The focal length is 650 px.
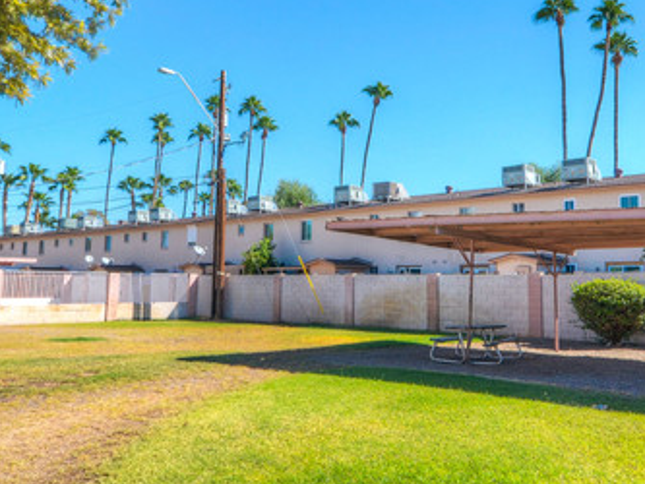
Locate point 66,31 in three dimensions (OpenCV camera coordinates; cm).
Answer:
(-280, -236, 758)

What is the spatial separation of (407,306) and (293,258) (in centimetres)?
1479

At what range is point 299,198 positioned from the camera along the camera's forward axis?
203 ft

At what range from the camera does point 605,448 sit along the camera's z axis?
5.87m

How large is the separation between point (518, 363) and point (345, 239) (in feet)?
70.4

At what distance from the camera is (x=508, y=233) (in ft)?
43.1

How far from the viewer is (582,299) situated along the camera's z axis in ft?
53.1

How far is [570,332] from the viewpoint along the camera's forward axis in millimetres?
17391

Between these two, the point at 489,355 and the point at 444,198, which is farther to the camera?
the point at 444,198

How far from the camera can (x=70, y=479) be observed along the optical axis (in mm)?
5678

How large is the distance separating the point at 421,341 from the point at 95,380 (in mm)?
9414

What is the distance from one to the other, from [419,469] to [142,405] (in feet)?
14.6

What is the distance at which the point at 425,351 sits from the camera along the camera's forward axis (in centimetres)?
1506

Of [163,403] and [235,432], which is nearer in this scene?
[235,432]

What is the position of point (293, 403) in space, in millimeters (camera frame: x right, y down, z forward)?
(-321, 2018, 8395)

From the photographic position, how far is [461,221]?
38.5 feet

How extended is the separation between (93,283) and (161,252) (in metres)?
15.3

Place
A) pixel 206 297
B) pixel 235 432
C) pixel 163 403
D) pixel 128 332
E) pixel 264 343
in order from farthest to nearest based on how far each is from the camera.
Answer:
1. pixel 206 297
2. pixel 128 332
3. pixel 264 343
4. pixel 163 403
5. pixel 235 432

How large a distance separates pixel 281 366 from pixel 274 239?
25344 mm

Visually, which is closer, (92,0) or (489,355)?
(92,0)

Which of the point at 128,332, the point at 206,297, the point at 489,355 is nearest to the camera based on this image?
the point at 489,355

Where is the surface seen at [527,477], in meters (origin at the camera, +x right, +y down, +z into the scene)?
(1.63, 1.86, 5.06)

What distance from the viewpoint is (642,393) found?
8821 mm
